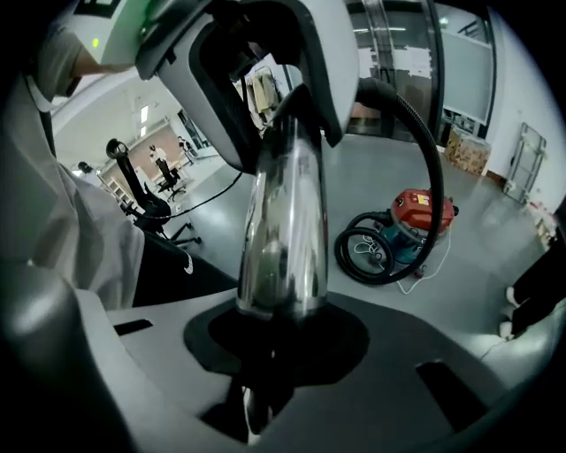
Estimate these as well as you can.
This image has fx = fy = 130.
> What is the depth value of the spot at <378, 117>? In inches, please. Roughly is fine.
63 in
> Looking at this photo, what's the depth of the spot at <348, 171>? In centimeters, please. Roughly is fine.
139 cm
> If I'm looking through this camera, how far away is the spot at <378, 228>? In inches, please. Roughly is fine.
32 in
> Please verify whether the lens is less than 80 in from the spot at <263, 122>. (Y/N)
N
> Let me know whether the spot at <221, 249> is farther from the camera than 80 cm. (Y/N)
Y
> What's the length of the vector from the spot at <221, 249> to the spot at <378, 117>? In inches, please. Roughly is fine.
118 in
